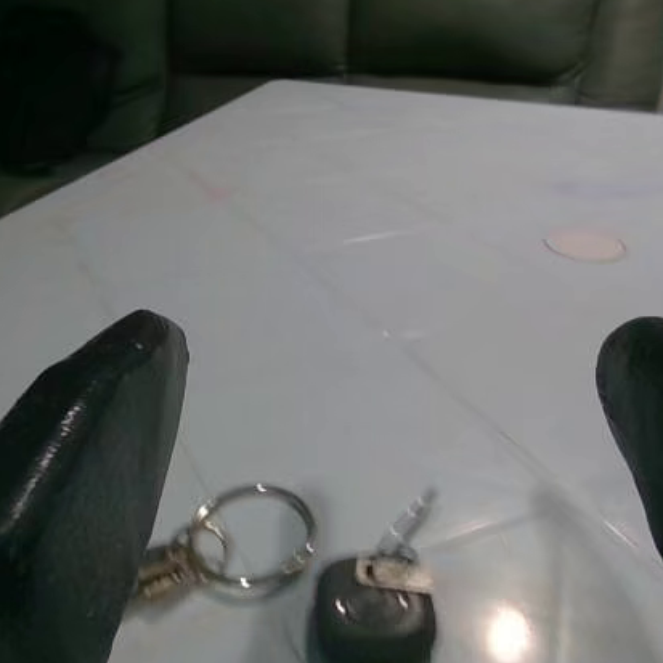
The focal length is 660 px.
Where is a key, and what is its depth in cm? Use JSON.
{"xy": [373, 614], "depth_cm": 17.5}
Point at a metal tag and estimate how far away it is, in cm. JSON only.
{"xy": [398, 573], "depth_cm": 18.7}
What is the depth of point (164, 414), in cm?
9.1
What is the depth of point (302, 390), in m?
0.28
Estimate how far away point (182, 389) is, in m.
0.10
